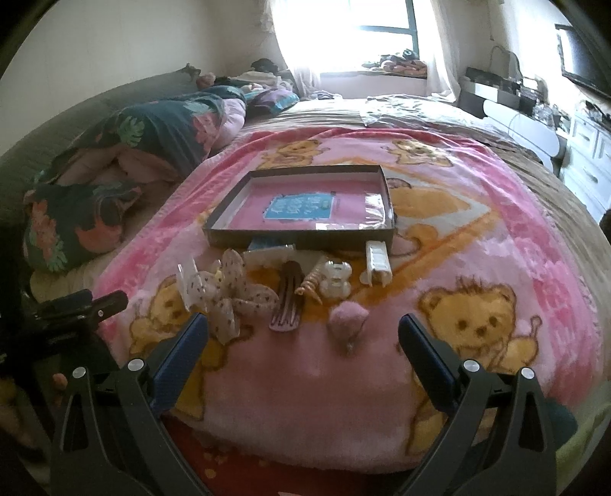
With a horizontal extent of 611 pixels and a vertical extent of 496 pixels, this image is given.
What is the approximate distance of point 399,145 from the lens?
624mm

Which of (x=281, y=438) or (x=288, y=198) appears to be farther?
(x=288, y=198)

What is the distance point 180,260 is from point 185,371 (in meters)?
0.336

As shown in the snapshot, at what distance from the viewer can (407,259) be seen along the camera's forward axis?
12.01 inches

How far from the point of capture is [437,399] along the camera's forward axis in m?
0.065

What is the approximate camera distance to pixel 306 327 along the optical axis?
24.7 cm

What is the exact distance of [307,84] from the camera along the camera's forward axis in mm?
2234

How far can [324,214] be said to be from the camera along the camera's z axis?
40.3cm

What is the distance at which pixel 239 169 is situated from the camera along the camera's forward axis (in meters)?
0.639

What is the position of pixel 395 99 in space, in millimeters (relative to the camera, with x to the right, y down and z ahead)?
(678, -1106, 1353)

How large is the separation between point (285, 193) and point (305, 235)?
0.632 feet

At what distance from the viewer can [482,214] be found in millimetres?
347

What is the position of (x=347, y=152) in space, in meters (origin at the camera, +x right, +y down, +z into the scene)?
(0.127, -0.278, 0.616)

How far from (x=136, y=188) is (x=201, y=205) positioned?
0.244 metres

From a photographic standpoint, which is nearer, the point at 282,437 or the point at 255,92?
the point at 282,437

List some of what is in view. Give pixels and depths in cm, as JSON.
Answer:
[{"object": "spiral clip", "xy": [312, 278], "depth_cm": 27.8}, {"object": "folded floral duvet", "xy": [115, 160], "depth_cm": 54.9}, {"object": "white rectangular clip", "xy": [378, 261], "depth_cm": 26.1}, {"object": "dotted fabric bow", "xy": [233, 294], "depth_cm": 26.6}, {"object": "pink pompom", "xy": [349, 321], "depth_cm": 21.4}, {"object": "shallow dark box", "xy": [302, 231], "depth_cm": 32.3}]

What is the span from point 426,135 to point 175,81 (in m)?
2.006

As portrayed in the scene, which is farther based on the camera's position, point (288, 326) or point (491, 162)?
point (491, 162)
